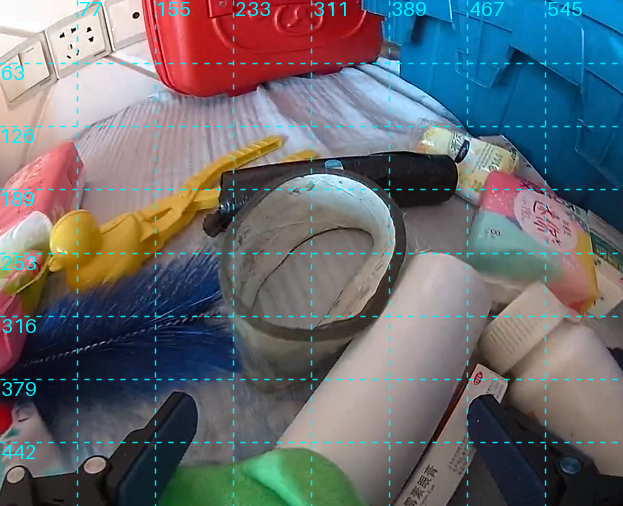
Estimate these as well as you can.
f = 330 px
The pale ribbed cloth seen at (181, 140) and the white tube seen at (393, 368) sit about 29cm from each other.
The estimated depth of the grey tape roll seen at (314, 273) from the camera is 18cm.
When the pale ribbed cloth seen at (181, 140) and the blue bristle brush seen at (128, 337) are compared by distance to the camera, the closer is the blue bristle brush.
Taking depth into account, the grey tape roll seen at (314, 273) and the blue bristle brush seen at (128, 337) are 10cm apart.
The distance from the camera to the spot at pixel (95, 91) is 35cm.
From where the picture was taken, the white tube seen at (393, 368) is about 10cm away.
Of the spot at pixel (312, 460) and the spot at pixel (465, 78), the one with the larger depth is the spot at pixel (465, 78).
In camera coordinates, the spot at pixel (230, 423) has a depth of 12cm.
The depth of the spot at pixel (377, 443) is 8cm.
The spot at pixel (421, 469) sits 9cm from the camera.
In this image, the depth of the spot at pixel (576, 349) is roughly 9cm.
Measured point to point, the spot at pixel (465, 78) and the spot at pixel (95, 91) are 46cm apart.
